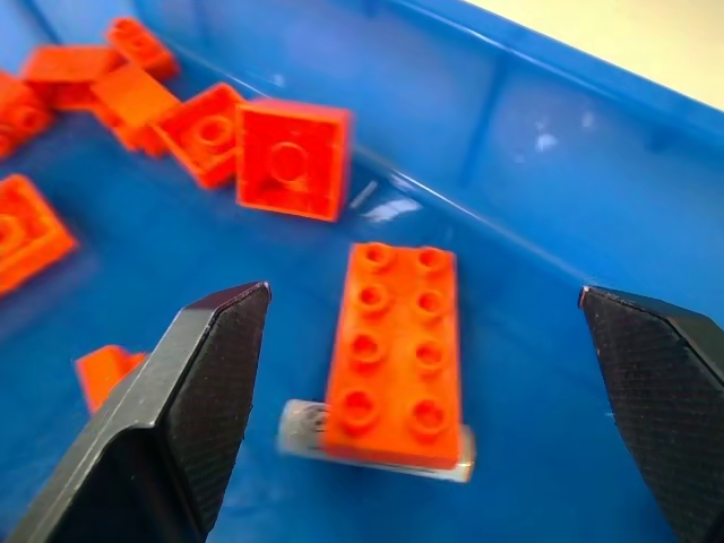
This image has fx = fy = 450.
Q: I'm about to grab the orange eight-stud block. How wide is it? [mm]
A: roughly 33 mm
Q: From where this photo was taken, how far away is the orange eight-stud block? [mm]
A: roughly 120 mm
